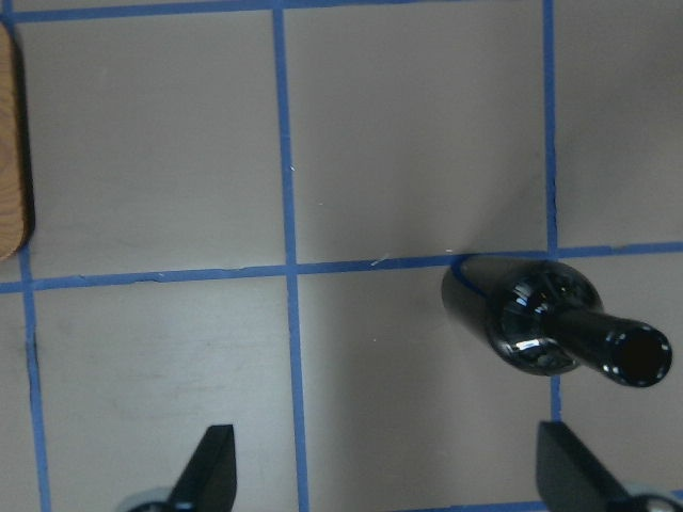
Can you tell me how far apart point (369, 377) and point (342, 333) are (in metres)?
0.049

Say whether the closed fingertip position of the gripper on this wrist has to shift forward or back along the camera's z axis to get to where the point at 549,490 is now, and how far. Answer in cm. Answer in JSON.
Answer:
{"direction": "back", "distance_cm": 2.3}

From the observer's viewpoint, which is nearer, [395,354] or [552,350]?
[552,350]

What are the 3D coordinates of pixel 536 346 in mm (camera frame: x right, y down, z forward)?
(111, 53, 289)

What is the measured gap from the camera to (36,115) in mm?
443

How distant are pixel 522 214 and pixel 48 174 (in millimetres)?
433

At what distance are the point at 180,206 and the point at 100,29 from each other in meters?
0.172

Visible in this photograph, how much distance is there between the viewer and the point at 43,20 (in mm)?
438

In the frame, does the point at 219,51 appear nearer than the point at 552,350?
No

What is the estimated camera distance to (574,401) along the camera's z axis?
464 mm

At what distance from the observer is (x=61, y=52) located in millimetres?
440

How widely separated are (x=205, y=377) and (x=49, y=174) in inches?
9.13

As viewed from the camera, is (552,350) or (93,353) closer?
(552,350)

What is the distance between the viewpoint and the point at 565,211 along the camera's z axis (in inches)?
17.88

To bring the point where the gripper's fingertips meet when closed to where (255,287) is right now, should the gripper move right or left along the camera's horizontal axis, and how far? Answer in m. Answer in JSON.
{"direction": "left", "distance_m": 0.095}

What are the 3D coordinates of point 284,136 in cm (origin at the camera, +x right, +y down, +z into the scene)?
(-5.6, -10.8, 44.7)

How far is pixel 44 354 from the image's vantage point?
0.454m

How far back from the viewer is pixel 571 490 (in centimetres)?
12.4

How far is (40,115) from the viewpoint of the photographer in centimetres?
44.3

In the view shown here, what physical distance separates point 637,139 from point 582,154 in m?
0.053

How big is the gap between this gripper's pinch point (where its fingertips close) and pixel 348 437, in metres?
0.322

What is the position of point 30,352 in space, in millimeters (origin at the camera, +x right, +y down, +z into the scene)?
(-291, 90, 454)

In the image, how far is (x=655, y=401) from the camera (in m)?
0.465

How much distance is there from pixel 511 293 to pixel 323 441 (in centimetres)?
25.2

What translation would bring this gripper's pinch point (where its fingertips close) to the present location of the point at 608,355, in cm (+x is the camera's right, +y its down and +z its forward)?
(10.3, -1.4, 5.5)
